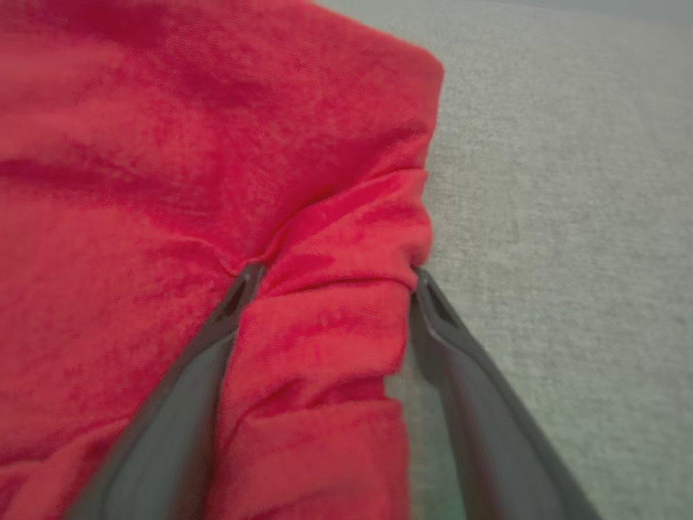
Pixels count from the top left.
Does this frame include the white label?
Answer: No
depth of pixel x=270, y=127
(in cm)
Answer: 9.7 cm
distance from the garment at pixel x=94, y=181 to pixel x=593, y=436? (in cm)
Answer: 14.4 cm
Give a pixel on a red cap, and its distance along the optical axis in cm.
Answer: Not visible
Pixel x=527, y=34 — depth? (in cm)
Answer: 19.3 cm
